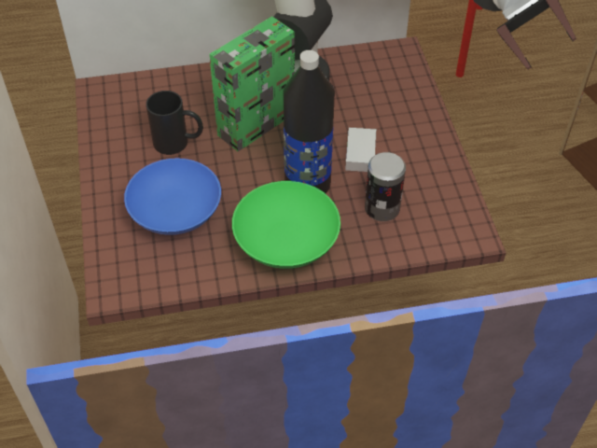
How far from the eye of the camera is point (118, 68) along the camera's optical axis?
201.6 cm

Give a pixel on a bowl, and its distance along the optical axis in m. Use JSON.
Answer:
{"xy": [173, 196], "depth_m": 1.681}

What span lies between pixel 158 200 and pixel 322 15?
0.48 m

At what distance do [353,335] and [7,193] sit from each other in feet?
3.11

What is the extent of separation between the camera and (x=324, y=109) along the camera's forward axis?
1.51 m

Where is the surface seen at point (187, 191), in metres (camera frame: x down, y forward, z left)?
(-0.060, 1.687, 0.209)

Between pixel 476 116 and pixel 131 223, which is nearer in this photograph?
pixel 131 223

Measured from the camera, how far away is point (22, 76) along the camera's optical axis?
306.8 centimetres

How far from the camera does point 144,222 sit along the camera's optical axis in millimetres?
1624

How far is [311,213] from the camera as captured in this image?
1643 mm

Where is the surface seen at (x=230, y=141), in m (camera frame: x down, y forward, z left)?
(-0.161, 1.753, 0.132)

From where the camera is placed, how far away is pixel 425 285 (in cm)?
252.9

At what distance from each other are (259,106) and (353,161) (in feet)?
0.68

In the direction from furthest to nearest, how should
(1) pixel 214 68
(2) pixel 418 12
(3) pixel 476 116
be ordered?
(2) pixel 418 12 → (3) pixel 476 116 → (1) pixel 214 68

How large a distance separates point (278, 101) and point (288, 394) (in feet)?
2.50

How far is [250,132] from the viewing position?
1747mm

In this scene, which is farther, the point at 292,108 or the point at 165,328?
the point at 165,328

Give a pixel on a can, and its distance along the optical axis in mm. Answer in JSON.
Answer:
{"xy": [384, 187], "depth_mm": 1569}

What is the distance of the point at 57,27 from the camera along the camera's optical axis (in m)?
3.23
